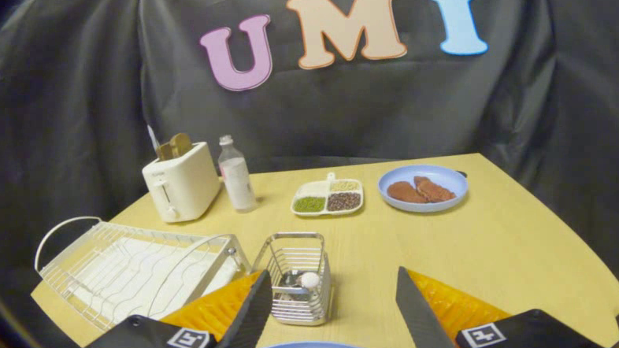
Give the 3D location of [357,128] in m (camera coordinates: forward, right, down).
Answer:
(0.811, 0.152, -0.168)

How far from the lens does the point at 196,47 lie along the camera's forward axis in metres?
0.809

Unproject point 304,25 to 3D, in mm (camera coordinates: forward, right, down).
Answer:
(711, -30, -555)

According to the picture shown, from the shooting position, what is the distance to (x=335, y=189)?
1.929 ft

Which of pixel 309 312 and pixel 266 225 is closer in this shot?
pixel 309 312

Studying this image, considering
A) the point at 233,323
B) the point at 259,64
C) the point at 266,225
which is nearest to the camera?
the point at 233,323

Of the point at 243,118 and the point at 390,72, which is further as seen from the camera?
the point at 243,118

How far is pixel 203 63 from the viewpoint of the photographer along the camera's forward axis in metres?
0.830

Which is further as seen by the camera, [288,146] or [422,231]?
[288,146]

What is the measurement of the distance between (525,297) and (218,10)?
1.217 m

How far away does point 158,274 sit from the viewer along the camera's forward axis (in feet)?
1.194

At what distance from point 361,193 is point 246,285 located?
1.471 ft

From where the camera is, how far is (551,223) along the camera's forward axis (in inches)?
11.81

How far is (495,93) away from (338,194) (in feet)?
2.113

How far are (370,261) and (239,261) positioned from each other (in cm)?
19.8

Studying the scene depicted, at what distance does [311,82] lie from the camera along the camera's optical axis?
0.785 metres

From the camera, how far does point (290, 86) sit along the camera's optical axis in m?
0.805

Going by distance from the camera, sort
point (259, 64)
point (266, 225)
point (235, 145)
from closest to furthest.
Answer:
1. point (266, 225)
2. point (259, 64)
3. point (235, 145)

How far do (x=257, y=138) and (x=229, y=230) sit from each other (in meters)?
0.475

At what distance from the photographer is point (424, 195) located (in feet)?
1.561

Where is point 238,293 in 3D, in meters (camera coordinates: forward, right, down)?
(0.113, -0.037, 0.068)

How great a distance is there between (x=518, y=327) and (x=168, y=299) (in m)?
0.421

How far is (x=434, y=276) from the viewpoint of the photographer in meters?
0.299
